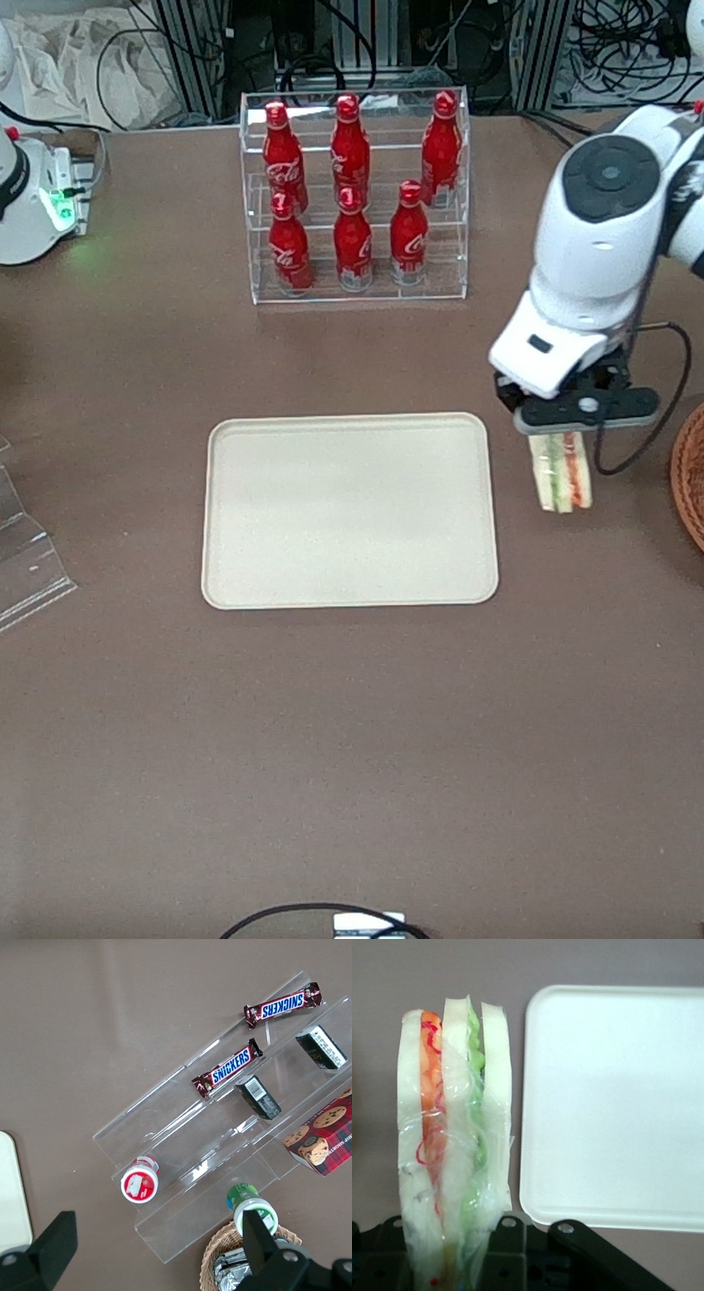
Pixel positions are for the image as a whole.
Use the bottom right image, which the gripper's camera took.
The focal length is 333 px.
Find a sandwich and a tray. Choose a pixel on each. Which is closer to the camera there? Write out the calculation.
Sandwich: at (455, 1144), depth ≈ 11.5 cm
Tray: at (640, 1112), depth ≈ 36.6 cm
Compare the depths: 11.5 < 36.6
Closer: sandwich
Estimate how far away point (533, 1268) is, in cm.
10.4
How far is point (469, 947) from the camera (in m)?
0.36
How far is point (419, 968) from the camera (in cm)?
36.8
